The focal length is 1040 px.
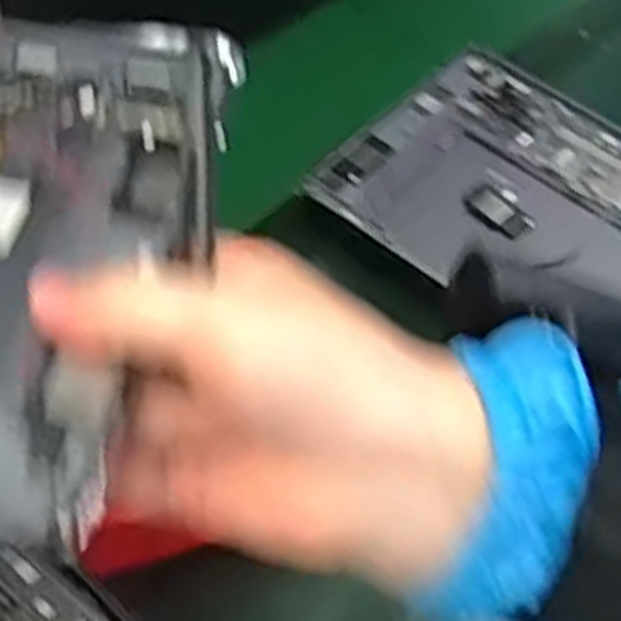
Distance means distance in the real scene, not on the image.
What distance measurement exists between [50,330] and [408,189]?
332mm

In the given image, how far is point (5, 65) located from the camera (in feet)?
1.112

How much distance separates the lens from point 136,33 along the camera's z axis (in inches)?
13.86

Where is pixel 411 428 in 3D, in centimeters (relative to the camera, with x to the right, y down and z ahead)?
(2.5, 2.9, 26.1)

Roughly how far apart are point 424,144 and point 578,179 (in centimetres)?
9.1

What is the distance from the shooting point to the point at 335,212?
0.561m

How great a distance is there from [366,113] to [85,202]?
48.2 cm

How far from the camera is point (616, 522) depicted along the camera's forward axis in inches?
10.52

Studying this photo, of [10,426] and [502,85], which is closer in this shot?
[10,426]

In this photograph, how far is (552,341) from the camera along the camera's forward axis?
280mm

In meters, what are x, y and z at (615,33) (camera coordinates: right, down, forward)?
(0.206, -0.187, 0.683)

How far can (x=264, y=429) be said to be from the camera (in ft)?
0.852

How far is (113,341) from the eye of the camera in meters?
0.265

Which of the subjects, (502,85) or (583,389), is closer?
(583,389)

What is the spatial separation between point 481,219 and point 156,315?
0.336 metres

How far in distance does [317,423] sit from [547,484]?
0.199 feet

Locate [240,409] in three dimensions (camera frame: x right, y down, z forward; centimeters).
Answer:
(-1.7, 2.4, 26.0)

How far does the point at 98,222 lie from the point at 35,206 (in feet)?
0.064

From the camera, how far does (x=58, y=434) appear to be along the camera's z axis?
0.260 m

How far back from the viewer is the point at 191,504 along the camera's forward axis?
297 millimetres
